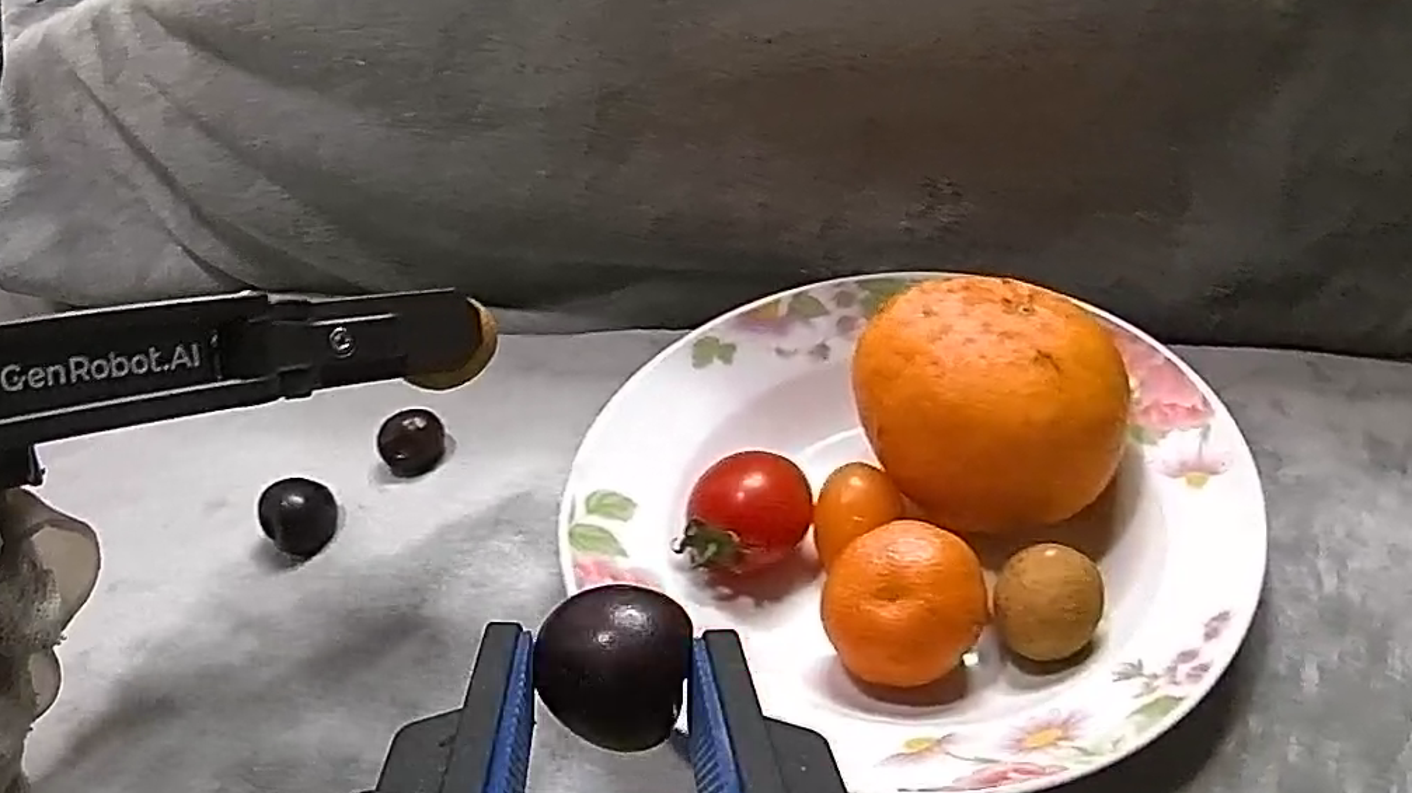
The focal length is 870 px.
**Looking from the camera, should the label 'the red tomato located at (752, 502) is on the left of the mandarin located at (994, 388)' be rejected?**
No

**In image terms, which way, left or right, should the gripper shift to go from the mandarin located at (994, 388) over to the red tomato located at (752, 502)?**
Left

